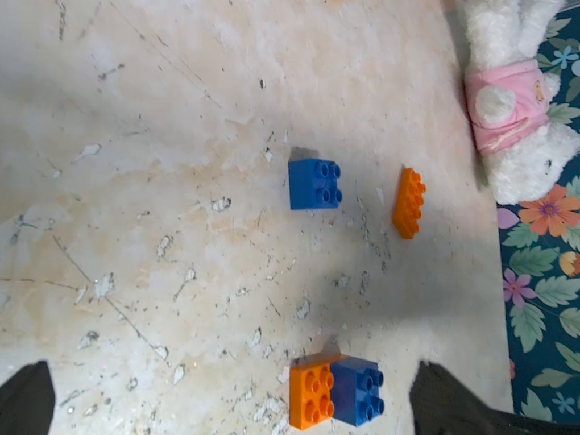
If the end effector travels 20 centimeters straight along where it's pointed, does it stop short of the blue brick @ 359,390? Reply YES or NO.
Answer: NO
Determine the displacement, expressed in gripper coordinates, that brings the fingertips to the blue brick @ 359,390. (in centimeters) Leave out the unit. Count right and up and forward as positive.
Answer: (+7.7, -14.0, +9.4)
